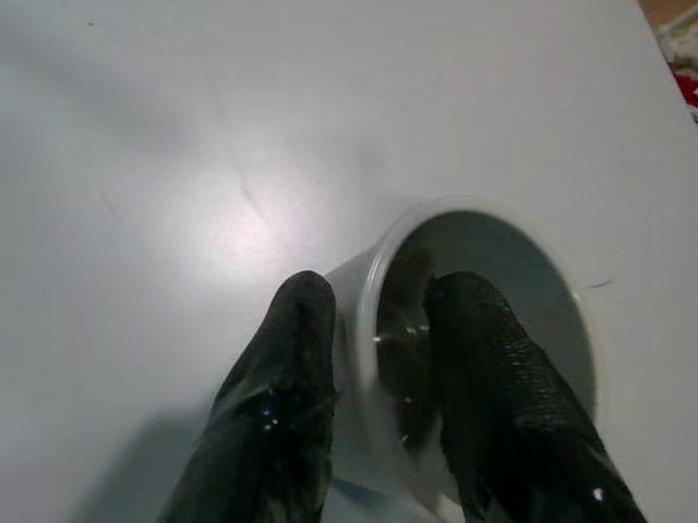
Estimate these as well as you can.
(1) How far into the scene is point (x=381, y=433), counting from the camera (millimeters)? Tell me briefly.
Solution: Somewhere near 91mm.
(2) So how far away from us is point (x=190, y=277) in this picture (millimeters)? Answer in a sentence.
Solution: I'd estimate 155mm.
(3) For this photo, is point (x=338, y=94) or point (x=588, y=336) closer to the camera? Answer in a sentence.
Solution: That's point (x=588, y=336).
(4) Does point (x=339, y=160) fall at a range of less than 400mm from the camera?
Solution: yes
(5) depth from camera for point (x=381, y=179)
Answer in millimeters. Tell me briefly.
Solution: Estimated at 203mm.
(6) camera to point (x=328, y=50) distance pls
Answer in millimeters. Tell me briefly.
Solution: Maybe 212mm.
